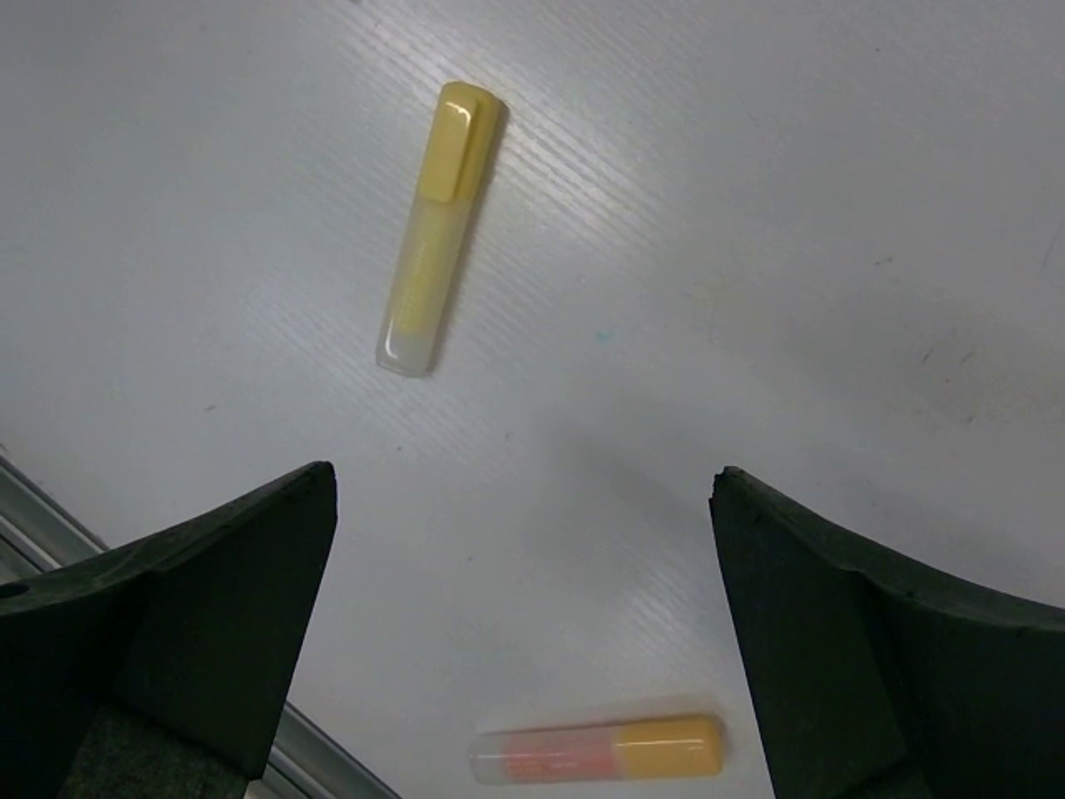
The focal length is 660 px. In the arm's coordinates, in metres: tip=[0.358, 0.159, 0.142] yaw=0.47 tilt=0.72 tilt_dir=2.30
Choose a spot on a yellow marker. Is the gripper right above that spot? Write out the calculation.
Yellow marker: pixel (468, 112)
Spot straight below the gripper: (602, 389)
Gap right in the image ≈ -0.050 m
Gap up in the image ≈ 0.107 m
Image right, in the arm's axes = (cos(yaw), sin(yaw)) = (cos(0.47), sin(0.47)) = (0.892, 0.453)
Image up, in the arm's axes = (-sin(yaw), cos(yaw)) = (-0.453, 0.892)
Move = gap right · image right + gap up · image up = -0.050 · (0.892, 0.453) + 0.107 · (-0.453, 0.892) = (-0.093, 0.073) m
Target = tip + move = (0.358, 0.159) + (-0.093, 0.073) = (0.265, 0.232) m
Length of the move = √((-0.093)² + 0.073²) = 0.118 m
Lined up (within 0.02 m)? 0.118 ≥ 0.02, so no
